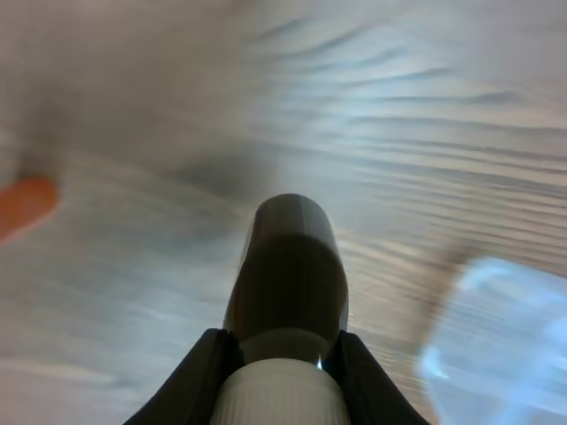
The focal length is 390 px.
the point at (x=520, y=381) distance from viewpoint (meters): 0.316
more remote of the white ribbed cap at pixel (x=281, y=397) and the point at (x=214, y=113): point at (x=214, y=113)
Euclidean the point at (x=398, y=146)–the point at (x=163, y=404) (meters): 0.227
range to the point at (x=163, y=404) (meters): 0.059
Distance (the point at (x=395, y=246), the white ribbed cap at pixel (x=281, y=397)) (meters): 0.221
